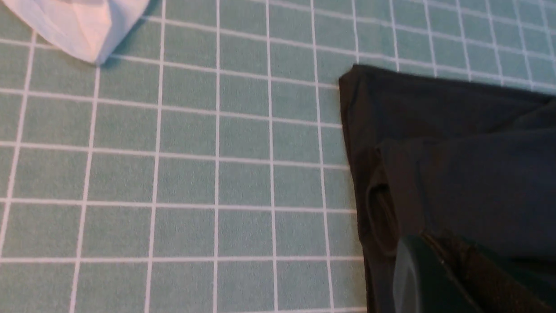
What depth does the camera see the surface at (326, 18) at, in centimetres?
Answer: 48.3
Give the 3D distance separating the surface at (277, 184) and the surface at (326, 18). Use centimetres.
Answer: 22.1
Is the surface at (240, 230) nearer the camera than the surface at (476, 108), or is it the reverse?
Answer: surface at (240, 230)
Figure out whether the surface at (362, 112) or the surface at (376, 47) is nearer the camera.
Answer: surface at (362, 112)
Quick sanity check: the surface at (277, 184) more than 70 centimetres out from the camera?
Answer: No
